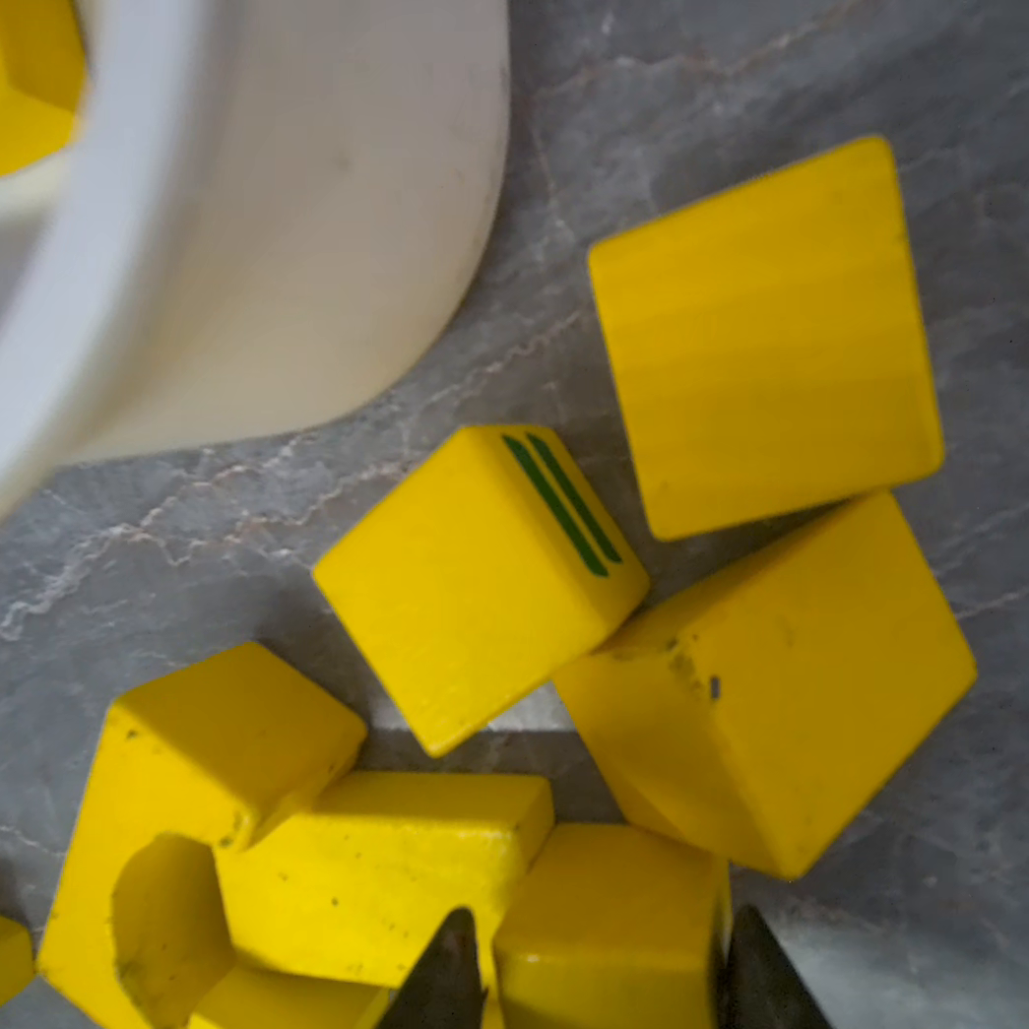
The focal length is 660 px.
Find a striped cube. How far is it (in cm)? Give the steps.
Location: (479, 589)
Endpoints: (409, 475), (550, 676)
Span in pixels = sqrt((550 - 409)^2 + (676 - 475)^2) = 246 px
Actual span ≈ 2.8 cm
Distance = focal length * actual span / span in pixels = 660 * 2.8 / 246 = 7.5 cm
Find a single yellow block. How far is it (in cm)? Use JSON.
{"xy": [611, 1001], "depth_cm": 8.3}
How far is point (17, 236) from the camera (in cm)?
11.8
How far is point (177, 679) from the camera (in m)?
0.107
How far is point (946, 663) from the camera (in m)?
0.090
